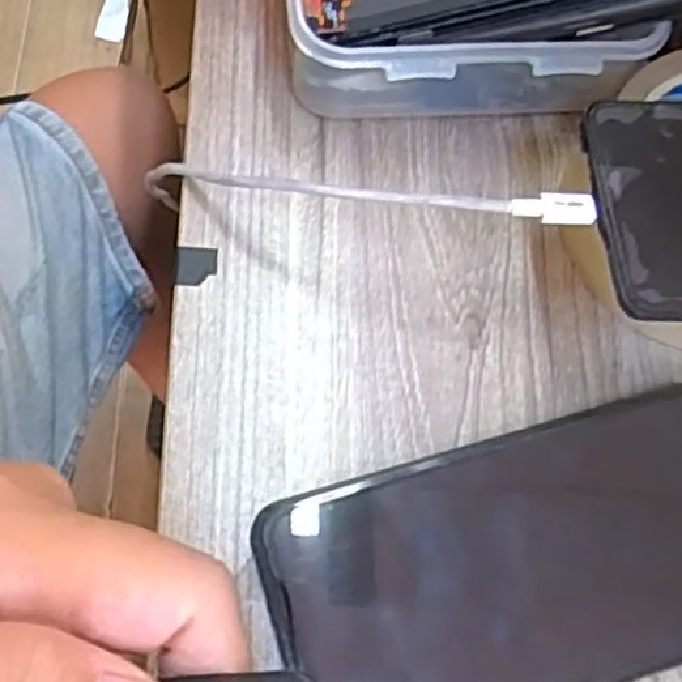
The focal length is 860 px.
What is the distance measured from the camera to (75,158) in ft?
1.714

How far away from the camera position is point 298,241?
315mm

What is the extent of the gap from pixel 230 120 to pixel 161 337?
0.286 m

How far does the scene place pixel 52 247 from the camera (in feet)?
1.648

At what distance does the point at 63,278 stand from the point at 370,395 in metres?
0.274

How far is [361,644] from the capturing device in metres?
0.268

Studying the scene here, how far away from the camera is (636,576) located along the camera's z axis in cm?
27.4

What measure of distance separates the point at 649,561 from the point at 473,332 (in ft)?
0.290

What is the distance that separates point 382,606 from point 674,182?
0.518 feet

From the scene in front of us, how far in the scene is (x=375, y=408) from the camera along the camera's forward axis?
29.9 cm

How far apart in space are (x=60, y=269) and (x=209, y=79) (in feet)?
0.711

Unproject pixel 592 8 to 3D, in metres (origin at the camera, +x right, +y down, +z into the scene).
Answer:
(0.084, -0.112, 0.283)

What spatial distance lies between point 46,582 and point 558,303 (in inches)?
8.19

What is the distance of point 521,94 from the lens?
0.333 meters

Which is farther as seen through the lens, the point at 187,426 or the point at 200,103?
the point at 200,103

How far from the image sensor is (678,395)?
30.5cm

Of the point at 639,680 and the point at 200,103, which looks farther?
the point at 200,103

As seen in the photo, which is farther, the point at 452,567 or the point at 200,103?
the point at 200,103

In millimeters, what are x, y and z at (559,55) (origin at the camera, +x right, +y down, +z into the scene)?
(76, -100, 295)

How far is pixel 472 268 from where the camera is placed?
1.046ft

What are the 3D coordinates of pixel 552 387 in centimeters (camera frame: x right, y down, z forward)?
(7.2, 1.4, 31.0)
